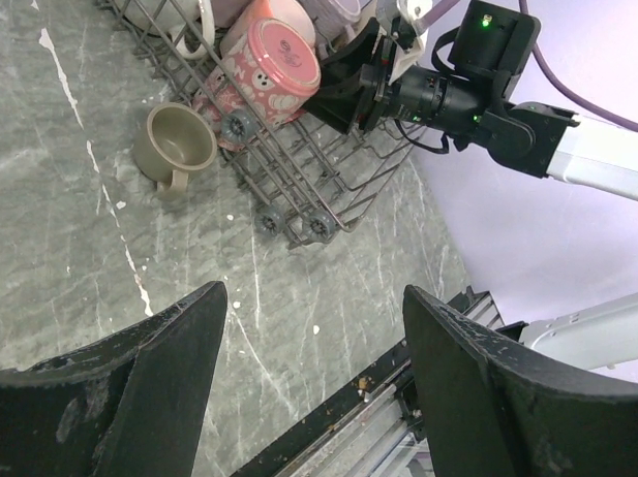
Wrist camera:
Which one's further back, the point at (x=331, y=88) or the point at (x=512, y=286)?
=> The point at (x=512, y=286)
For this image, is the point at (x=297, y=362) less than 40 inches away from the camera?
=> Yep
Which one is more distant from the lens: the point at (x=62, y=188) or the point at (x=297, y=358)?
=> The point at (x=297, y=358)
